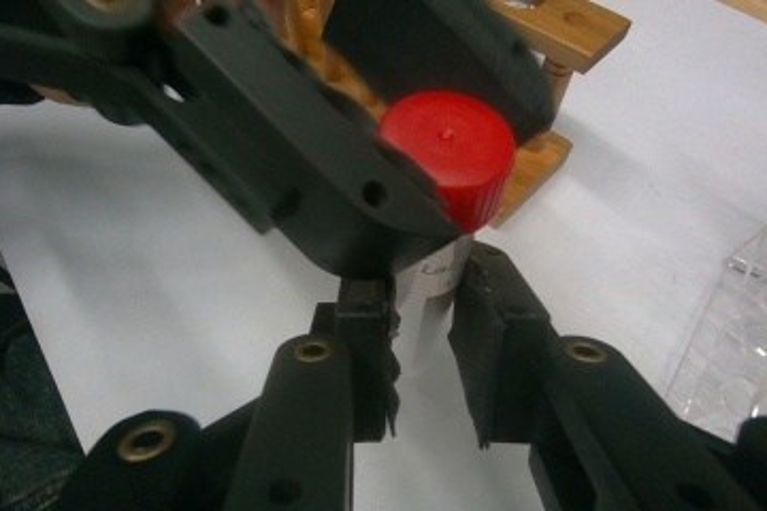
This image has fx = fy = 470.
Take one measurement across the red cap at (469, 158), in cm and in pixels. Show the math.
Real size ≈ 1.7 cm
Edge pixels: (414, 94), (499, 193)
Apparent size = √((499 - 414)² + (193 - 94)²) = 130 px
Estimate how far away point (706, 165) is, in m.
0.266
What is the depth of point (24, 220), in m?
0.241
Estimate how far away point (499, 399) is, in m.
0.076
